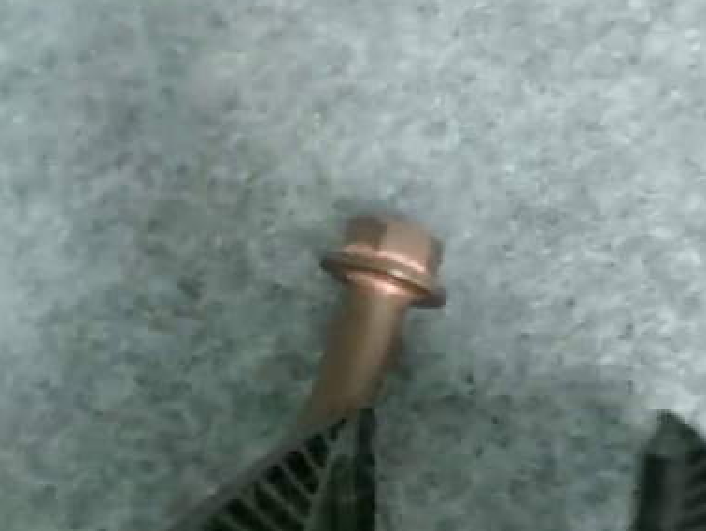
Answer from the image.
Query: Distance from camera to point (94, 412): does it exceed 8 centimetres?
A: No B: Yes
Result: B: Yes
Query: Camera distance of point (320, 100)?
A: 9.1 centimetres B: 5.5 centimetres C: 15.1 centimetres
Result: C: 15.1 centimetres
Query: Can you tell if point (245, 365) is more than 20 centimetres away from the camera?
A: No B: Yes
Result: A: No
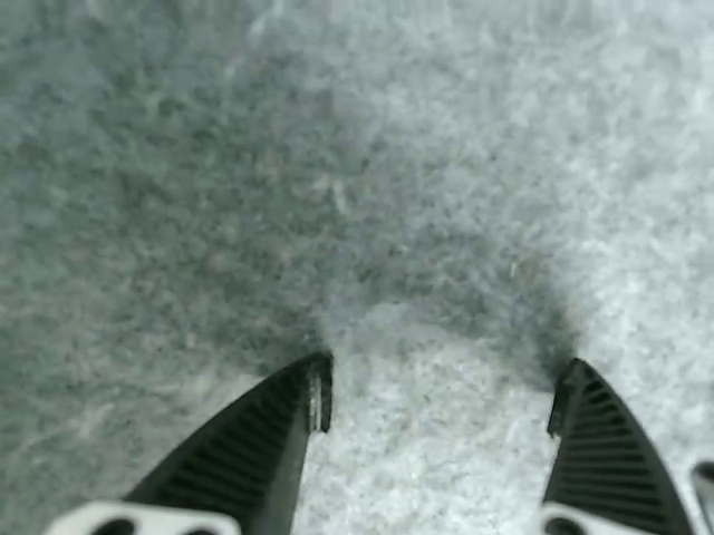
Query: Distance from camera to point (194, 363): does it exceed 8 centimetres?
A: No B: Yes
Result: B: Yes
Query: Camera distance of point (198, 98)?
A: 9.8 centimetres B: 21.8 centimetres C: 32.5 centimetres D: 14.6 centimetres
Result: A: 9.8 centimetres
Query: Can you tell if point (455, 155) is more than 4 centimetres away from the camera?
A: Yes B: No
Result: A: Yes
